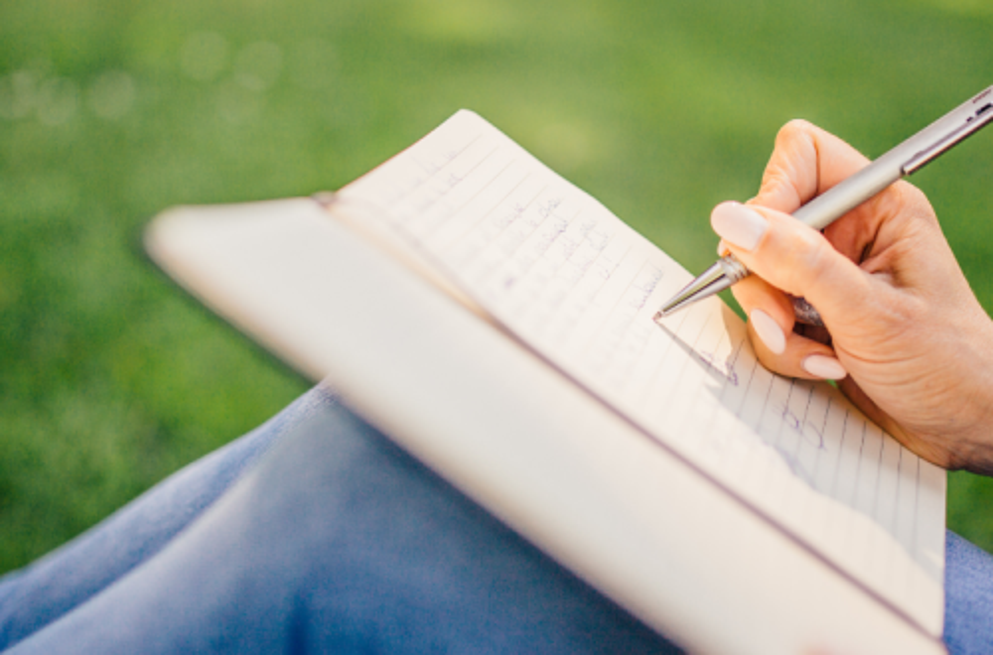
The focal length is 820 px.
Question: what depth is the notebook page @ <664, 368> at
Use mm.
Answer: 235 mm

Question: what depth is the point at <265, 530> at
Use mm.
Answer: 223 mm

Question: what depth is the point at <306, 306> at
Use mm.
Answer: 182 mm

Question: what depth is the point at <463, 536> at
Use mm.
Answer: 226 mm

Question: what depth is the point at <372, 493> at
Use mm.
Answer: 228 mm

